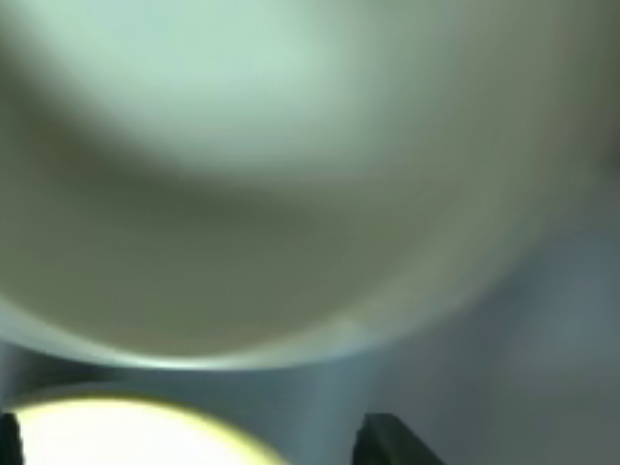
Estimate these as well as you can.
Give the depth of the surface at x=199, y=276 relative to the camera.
Maybe 22.2 centimeters.

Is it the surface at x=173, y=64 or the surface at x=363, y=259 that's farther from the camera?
The surface at x=173, y=64 lies farther out.

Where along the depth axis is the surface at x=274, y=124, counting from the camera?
I'd say 25.8 centimeters.

